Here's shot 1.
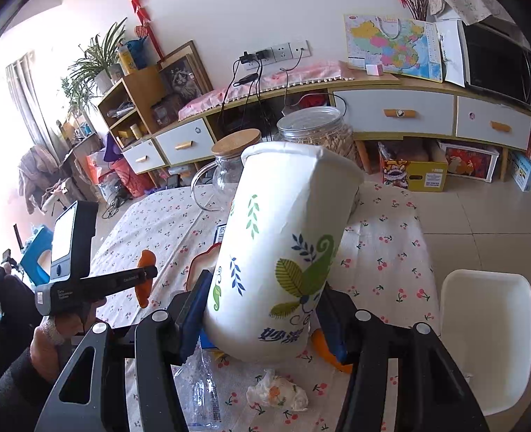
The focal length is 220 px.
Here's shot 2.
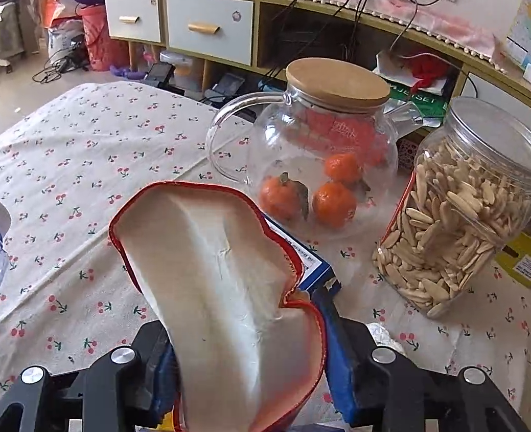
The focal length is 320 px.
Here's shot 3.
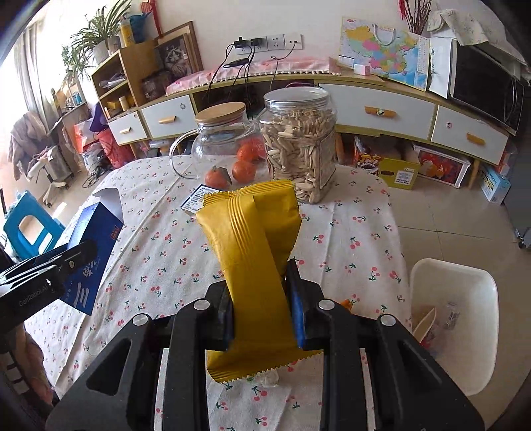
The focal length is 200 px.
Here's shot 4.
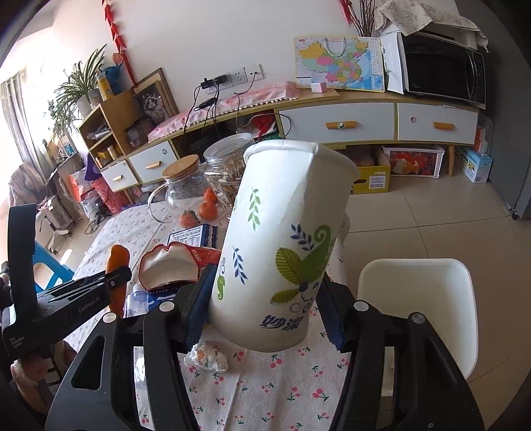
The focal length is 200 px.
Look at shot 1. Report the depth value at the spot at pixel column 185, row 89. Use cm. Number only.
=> 104.3
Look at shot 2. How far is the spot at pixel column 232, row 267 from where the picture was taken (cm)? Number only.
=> 10.1
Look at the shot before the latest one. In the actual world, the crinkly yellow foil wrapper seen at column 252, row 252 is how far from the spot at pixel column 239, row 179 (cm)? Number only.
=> 25.8
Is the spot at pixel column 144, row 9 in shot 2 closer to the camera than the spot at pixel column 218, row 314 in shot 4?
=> No
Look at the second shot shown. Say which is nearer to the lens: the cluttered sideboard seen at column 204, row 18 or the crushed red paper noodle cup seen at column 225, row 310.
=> crushed red paper noodle cup
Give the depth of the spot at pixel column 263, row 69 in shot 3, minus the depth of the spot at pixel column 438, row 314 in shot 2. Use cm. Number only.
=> 43.2
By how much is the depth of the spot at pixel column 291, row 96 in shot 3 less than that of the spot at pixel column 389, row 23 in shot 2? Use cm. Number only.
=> 35.8
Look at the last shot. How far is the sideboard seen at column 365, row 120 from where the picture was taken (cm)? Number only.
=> 67.0
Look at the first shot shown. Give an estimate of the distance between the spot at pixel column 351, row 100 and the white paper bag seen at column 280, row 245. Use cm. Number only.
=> 75.2
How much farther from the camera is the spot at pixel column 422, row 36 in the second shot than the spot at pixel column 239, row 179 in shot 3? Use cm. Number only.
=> 20.9
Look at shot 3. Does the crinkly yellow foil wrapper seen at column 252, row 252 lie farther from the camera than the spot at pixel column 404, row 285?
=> No
